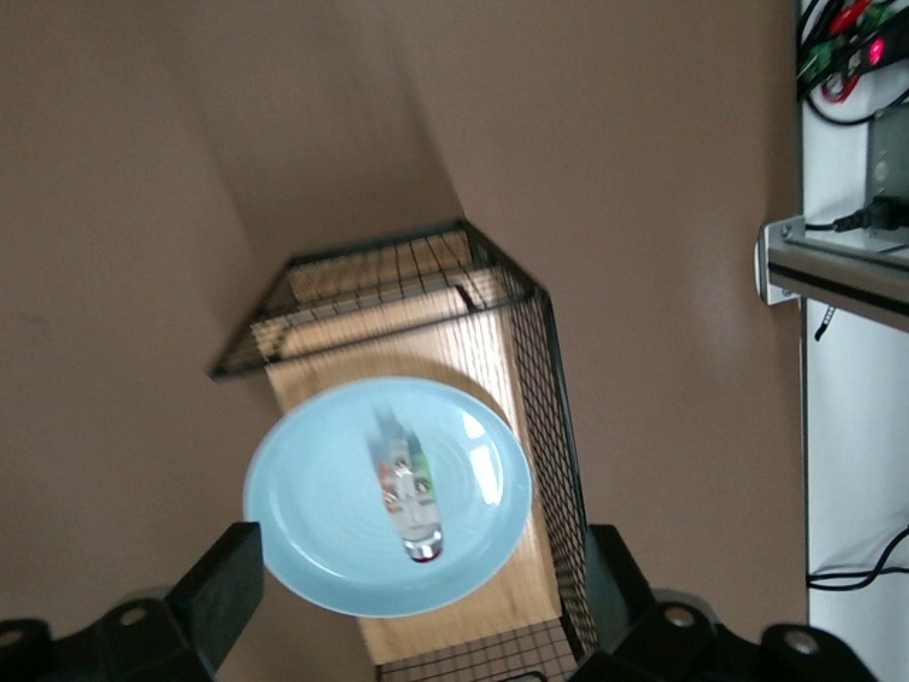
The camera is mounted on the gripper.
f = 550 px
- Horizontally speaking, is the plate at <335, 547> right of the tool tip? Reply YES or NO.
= NO
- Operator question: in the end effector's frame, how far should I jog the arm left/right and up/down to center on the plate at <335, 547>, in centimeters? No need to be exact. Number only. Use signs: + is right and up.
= [-8, -10]
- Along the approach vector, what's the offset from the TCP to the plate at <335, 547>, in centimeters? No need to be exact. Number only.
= 21
